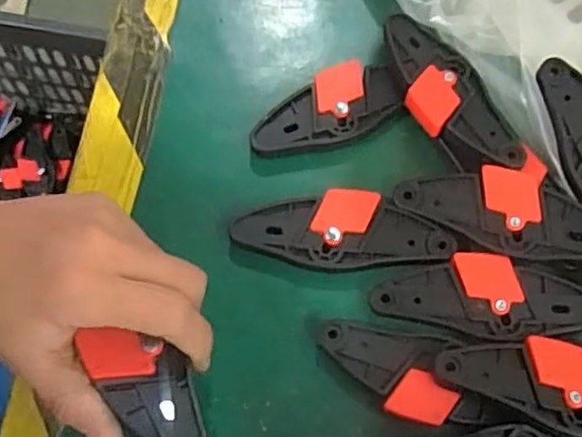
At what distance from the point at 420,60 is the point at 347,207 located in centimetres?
10.7

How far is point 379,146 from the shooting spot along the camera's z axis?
15.66 inches

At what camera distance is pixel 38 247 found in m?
0.280

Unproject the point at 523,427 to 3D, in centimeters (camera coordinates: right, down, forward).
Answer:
(11.9, 10.6, 31.6)

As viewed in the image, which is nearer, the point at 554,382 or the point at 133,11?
the point at 554,382

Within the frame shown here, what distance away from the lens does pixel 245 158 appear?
1.284 ft

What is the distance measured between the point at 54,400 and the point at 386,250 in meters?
0.185

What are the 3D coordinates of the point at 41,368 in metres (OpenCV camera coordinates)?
(-0.105, 0.064, 0.282)

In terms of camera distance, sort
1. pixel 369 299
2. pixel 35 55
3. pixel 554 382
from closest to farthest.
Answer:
pixel 554 382 → pixel 369 299 → pixel 35 55

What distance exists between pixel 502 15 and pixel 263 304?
0.238 metres

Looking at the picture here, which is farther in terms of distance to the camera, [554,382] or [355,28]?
[355,28]

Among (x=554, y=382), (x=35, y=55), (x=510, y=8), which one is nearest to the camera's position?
(x=554, y=382)

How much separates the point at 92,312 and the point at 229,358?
0.299 ft

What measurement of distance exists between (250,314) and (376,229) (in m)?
0.086

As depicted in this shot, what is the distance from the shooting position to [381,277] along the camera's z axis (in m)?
0.358

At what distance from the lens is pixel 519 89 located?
40.3 cm

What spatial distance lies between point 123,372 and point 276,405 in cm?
8.8

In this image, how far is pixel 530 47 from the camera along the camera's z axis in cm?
39.8

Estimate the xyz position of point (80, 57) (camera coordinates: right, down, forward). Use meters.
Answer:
(-0.264, -0.204, 0.848)

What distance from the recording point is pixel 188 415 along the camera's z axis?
0.933ft

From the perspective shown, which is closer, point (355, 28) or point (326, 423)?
point (326, 423)

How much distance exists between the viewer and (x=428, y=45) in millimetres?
400

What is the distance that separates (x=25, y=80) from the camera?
0.917m
